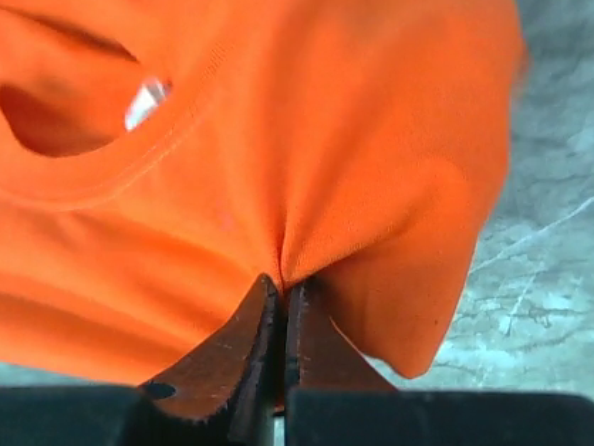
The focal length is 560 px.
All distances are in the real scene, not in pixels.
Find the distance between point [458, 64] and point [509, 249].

Approx. 139 millimetres

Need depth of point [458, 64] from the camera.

Approx. 178 millimetres

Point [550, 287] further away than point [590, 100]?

Yes

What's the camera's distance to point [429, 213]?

Approx. 142 millimetres

